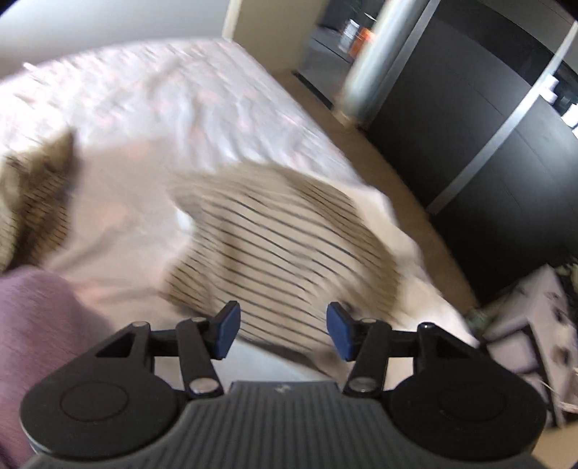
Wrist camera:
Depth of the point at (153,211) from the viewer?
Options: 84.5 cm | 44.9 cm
44.9 cm
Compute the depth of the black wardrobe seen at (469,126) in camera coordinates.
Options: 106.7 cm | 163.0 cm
106.7 cm
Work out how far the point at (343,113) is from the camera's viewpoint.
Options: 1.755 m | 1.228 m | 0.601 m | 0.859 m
1.755 m
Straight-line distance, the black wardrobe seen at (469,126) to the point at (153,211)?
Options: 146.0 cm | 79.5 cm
146.0 cm
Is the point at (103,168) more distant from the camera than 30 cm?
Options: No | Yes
Yes
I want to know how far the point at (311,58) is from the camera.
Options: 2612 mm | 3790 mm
2612 mm
